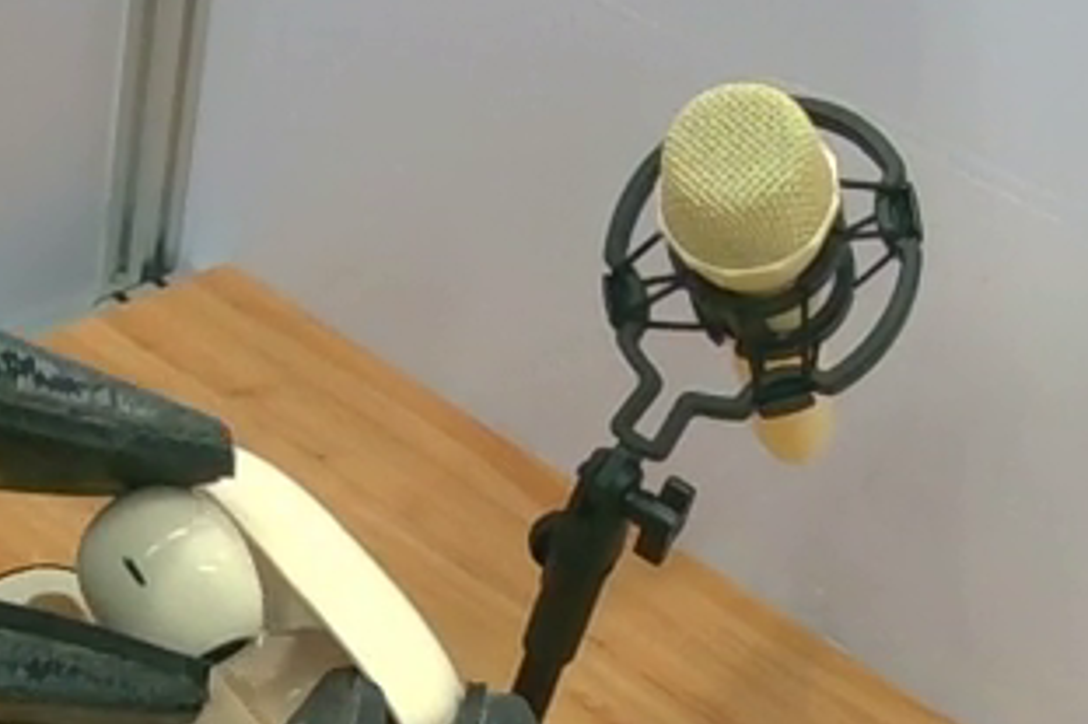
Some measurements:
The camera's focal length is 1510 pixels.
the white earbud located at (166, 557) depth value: 132 millimeters
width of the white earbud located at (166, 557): 15 millimeters
